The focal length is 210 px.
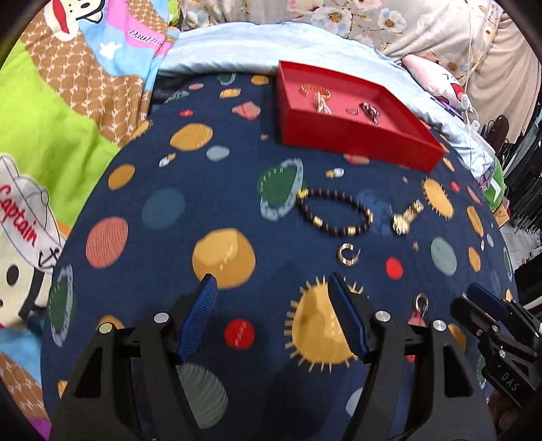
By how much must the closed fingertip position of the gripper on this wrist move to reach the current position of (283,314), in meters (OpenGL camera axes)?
(0.008, -0.029, 0.000)

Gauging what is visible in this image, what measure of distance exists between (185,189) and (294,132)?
12.8 cm

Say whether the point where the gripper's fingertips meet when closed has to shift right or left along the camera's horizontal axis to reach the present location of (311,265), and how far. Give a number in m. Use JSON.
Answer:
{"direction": "right", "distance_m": 0.031}

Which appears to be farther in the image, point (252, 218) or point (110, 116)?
point (110, 116)

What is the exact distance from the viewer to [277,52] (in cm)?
40.0

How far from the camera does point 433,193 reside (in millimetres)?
226

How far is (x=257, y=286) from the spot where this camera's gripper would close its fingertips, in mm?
17

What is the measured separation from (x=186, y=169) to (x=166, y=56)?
1.330 feet

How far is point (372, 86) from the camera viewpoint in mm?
346

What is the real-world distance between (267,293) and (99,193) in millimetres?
196

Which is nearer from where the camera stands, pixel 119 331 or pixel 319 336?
pixel 119 331

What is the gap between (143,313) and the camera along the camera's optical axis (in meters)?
0.12

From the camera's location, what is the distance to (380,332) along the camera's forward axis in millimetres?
65

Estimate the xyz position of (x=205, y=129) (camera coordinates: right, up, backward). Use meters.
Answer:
(-0.081, 0.112, -0.232)

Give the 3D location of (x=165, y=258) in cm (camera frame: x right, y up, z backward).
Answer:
(-7.9, -2.8, -14.0)

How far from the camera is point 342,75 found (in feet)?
1.10

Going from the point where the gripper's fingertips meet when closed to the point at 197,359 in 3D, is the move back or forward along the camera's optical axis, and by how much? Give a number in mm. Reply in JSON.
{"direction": "back", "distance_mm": 25}

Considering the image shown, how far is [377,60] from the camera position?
0.73m

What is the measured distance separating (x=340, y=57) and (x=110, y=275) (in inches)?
31.77

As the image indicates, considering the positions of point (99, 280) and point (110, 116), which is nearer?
point (99, 280)

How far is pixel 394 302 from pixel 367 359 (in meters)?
0.11

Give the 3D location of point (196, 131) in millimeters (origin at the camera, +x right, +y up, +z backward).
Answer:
(-91, 110, -229)

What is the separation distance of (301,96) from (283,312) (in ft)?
1.11

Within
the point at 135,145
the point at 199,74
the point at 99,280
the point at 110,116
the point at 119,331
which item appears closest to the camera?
the point at 119,331

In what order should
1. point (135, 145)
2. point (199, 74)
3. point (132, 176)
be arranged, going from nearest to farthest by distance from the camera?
point (132, 176) < point (135, 145) < point (199, 74)

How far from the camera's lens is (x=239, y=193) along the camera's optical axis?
0.18m

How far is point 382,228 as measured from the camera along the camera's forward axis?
0.601 feet
